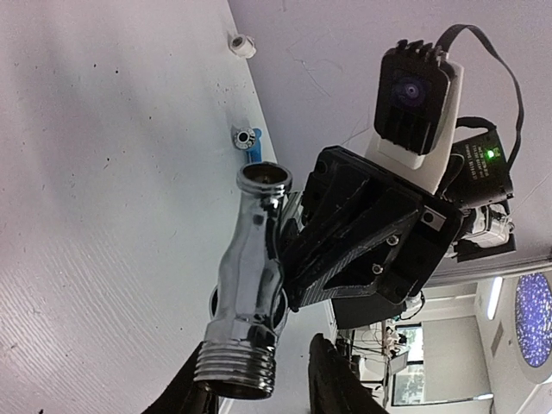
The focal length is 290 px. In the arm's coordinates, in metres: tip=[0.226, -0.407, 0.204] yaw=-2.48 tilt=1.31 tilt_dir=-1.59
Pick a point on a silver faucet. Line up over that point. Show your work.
Silver faucet: pixel (236, 364)
Where the gripper would land: (34, 309)
Offset right in the image ≈ -0.030 m (measured parallel to the ground, though from here the point appears right of the landing spot)
Offset up in the image ≈ -0.001 m
Image right, in the arm's axes = (cos(yaw), sin(yaw)) = (cos(-2.48), sin(-2.48)) = (-0.789, -0.614)
Image up, in the arm's axes = (-sin(yaw), cos(yaw)) = (0.614, -0.789)
Move = offset right × image right + offset up × image up = -0.030 × (-0.789, -0.614) + (-0.001) × (0.614, -0.789) = (0.023, 0.019) m
Target = tip + move = (0.226, -0.407) + (0.023, 0.019) = (0.249, -0.388) m
Distance to move = √(0.023² + 0.019²) = 0.030 m
Lined up before moving (within 0.02 m)? 0.030 ≥ 0.02, so no
